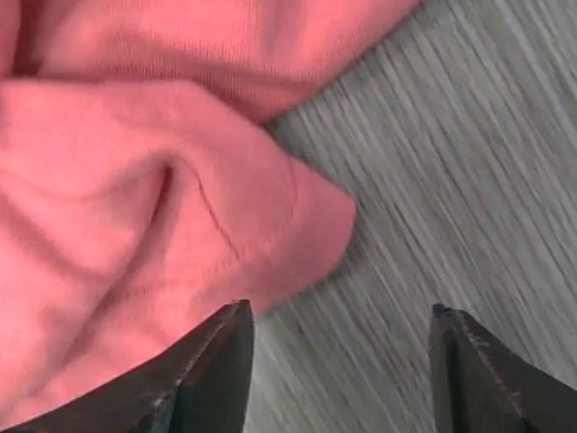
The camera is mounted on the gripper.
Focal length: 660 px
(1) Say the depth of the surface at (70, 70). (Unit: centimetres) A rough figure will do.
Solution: approx. 14 centimeters
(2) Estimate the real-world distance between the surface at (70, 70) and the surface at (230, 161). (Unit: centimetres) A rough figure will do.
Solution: approx. 4 centimeters
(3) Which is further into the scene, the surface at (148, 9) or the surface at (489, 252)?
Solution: the surface at (489, 252)
